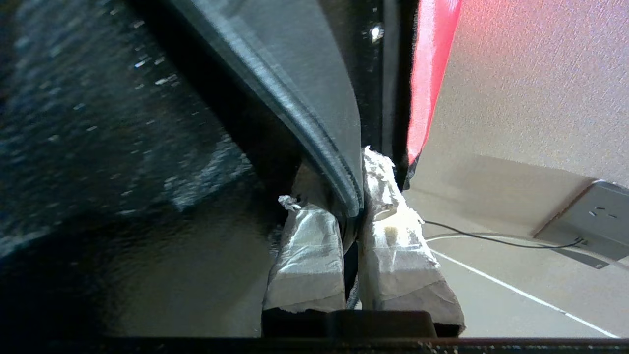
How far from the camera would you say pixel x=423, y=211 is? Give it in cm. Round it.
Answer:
The depth is 61 cm.
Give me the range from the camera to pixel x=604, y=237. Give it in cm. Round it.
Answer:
Roughly 40 cm from the viewpoint.
